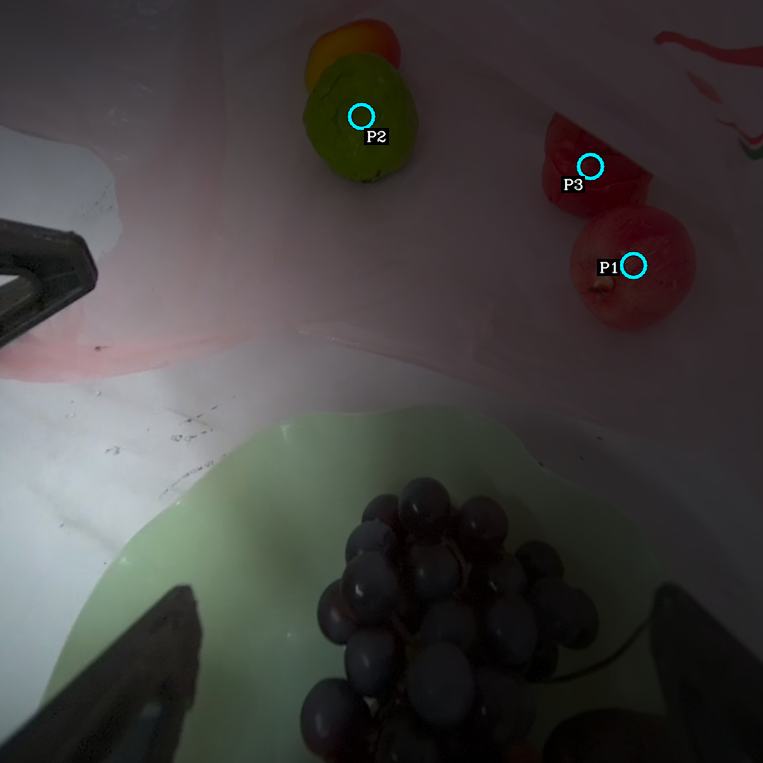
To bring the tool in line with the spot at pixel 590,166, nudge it right.
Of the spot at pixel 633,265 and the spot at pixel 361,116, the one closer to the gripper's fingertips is the spot at pixel 633,265.
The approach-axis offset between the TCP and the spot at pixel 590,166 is 22 cm.
